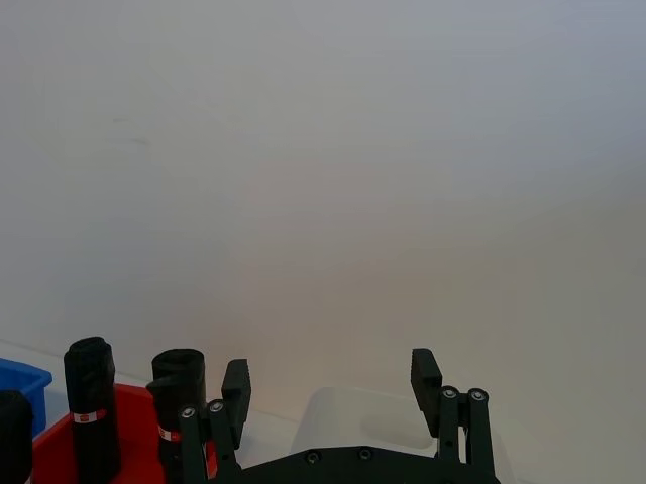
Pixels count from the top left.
From this vantage point, how far off is the surface at (401, 162), in centimeters? Answer: 42 cm
Determine whether the surface at (535, 126) is positioned at a distance of less than 26 cm from the camera. Write 1 for yes and 0 for no. Answer: 0
Taking the surface at (599, 280) as the reference, how far behind it is the surface at (212, 137) in depth, in centimeters? Answer: 8 cm
Checking: how far is the surface at (599, 280) from the surface at (283, 269), in centimeters? Answer: 34 cm
Please tell me the depth of the surface at (283, 269) as seen from the camera. I need it in centimeters. Answer: 49 cm
i need the depth for the surface at (388, 186)
I need it in centimeters. Answer: 43 cm
